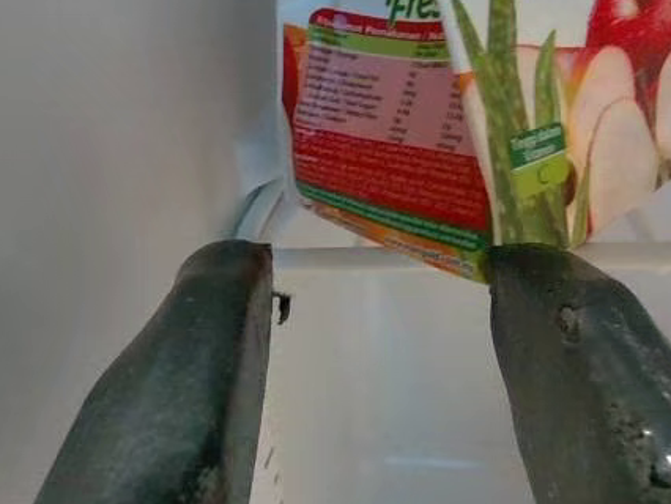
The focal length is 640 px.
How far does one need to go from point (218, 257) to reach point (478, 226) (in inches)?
1.93

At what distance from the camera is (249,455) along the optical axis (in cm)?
7.4

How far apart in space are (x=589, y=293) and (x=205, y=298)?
0.04 metres

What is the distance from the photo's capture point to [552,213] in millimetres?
113

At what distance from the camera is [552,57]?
107mm

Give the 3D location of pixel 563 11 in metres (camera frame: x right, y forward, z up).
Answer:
(0.040, 0.107, 0.042)

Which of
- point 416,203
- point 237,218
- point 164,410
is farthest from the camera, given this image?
point 237,218

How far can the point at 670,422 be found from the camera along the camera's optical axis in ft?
0.19

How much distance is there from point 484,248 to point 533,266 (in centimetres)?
2.5

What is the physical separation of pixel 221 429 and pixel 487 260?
6.2 cm

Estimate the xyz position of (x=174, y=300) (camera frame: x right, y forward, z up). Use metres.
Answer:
(-0.019, 0.075, -0.006)

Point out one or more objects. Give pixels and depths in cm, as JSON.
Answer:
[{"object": "juice carton", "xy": [492, 65], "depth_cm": 10.1}]

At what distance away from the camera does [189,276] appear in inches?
3.17

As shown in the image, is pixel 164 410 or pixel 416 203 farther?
pixel 416 203

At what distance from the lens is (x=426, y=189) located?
0.12 metres

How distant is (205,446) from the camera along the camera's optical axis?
0.06 meters

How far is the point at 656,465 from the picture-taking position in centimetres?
5.8

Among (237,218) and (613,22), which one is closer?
(613,22)
